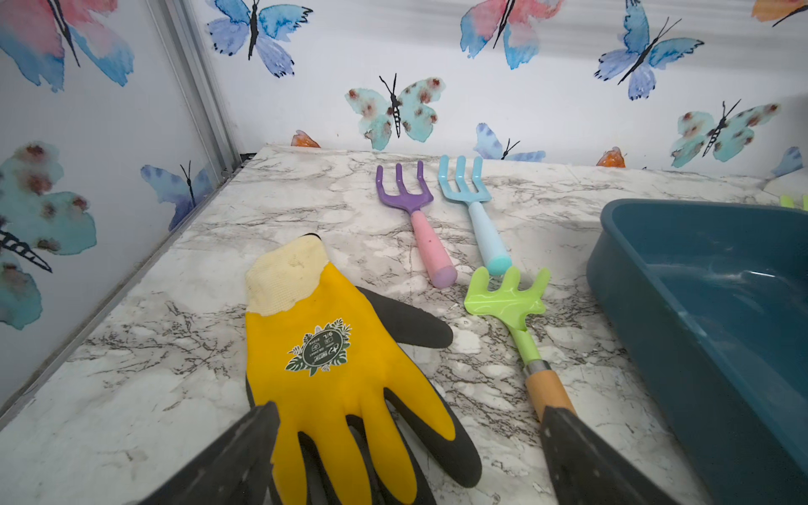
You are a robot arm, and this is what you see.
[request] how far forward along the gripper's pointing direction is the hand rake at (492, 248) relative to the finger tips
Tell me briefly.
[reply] Still 195 millimeters.
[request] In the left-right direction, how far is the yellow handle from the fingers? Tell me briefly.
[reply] 90 millimeters right, more or less.
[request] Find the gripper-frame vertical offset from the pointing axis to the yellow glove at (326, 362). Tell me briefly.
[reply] Shift 52 millimeters down.
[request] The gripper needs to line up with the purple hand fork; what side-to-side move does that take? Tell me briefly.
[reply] 31 millimeters right, approximately.
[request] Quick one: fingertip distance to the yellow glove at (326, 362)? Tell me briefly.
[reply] The fingertips are 105 millimeters from the yellow glove.
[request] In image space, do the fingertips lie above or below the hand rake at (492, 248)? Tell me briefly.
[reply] In the photo, the fingertips are below the hand rake at (492, 248).
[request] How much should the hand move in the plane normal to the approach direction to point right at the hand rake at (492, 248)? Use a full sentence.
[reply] It's 85 millimeters right and 32 millimeters down in the gripper's frame.
